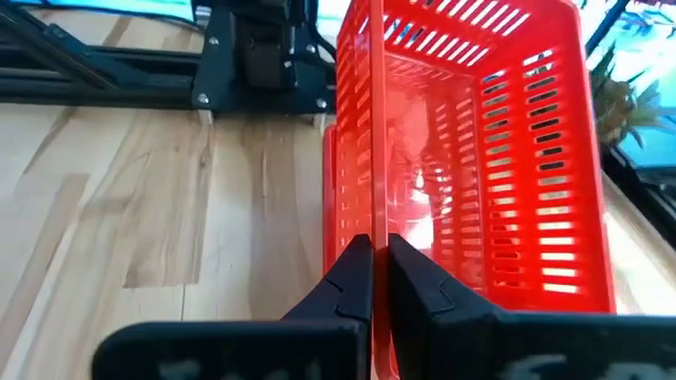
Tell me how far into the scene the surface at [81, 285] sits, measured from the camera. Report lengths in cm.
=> The camera is 19.9 centimetres from the surface at [81, 285].
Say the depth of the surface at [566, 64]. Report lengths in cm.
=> The surface at [566, 64] sits about 17.1 centimetres away.
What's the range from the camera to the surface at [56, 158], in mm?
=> Close to 255 millimetres.
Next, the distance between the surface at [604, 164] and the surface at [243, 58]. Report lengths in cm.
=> Estimated: 39.4 centimetres.
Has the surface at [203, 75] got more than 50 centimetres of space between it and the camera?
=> no
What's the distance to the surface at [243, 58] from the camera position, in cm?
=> That's 29.4 centimetres.
